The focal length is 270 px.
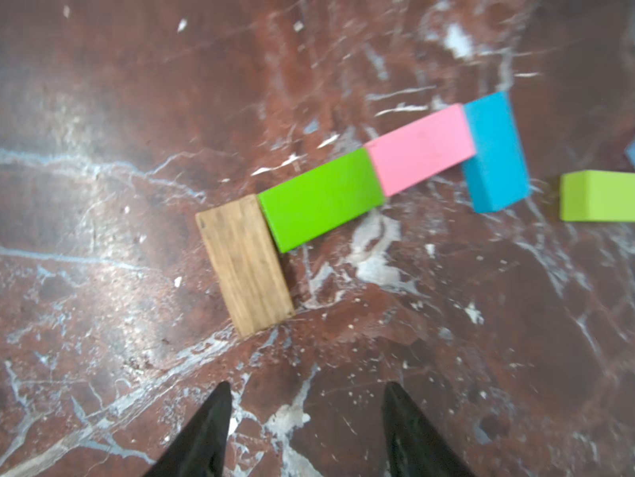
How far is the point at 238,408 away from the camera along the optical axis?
14.2 cm

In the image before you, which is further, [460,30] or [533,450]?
[533,450]

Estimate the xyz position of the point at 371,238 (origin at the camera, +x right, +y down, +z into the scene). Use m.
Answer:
(0.031, 0.000, 0.157)

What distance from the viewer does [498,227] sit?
0.589 feet

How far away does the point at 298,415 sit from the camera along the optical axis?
150mm

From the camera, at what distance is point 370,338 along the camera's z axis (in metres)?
0.160

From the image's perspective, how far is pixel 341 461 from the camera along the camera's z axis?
15.8 cm

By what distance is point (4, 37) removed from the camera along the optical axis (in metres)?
0.112

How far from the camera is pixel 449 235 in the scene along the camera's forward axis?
0.559 feet

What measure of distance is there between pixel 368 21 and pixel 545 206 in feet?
0.529

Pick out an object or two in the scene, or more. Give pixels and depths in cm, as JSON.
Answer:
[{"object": "lime block", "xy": [609, 196], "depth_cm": 18.1}, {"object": "tan block", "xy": [245, 264], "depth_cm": 12.6}]

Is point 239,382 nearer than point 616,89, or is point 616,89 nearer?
point 239,382

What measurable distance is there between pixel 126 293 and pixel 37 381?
5.3cm

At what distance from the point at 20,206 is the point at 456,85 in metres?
0.238

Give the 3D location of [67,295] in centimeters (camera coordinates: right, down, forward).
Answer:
(-11.8, 2.5, 12.1)

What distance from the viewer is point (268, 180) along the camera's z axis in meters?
0.142

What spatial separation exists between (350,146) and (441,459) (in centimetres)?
13.2

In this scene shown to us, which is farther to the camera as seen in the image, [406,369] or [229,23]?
[406,369]
